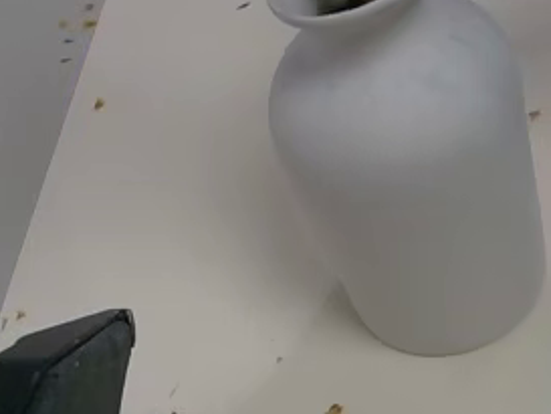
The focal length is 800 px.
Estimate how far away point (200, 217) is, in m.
0.375
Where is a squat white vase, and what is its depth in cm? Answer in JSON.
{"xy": [400, 114], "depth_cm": 21.3}
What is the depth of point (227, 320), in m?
0.333
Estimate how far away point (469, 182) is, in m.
0.234
